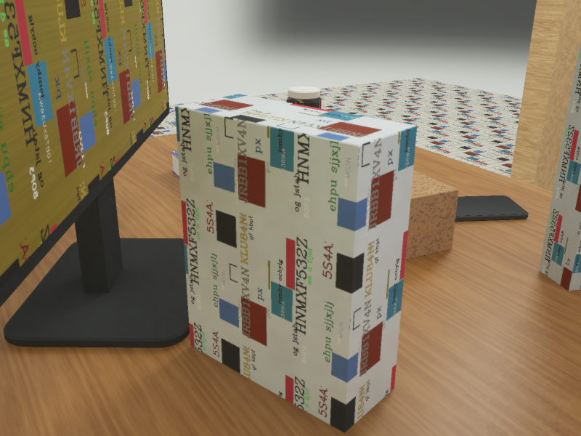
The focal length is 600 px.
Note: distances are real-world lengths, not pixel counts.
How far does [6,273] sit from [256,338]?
19.1cm

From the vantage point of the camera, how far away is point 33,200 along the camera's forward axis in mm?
406

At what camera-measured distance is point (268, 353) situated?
47.2 centimetres

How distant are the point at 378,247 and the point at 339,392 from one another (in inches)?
4.32

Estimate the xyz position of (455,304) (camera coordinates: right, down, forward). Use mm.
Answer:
(168, 87, 614)

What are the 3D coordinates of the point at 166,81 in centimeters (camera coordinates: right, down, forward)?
(-17.1, -19.0, 83.8)

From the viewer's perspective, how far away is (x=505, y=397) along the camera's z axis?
47.9 cm

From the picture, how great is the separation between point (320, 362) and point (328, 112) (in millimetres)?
182

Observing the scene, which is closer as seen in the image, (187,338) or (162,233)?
(187,338)

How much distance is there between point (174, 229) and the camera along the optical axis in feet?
2.575

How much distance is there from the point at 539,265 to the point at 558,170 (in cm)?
11.3

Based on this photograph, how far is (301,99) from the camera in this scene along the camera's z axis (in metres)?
1.142

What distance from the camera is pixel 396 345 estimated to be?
1.542 feet

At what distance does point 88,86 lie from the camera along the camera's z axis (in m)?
0.513

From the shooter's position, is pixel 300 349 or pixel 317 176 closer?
pixel 317 176

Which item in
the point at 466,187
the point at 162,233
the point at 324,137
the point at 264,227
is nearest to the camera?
the point at 324,137

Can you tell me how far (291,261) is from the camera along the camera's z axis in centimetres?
42.5
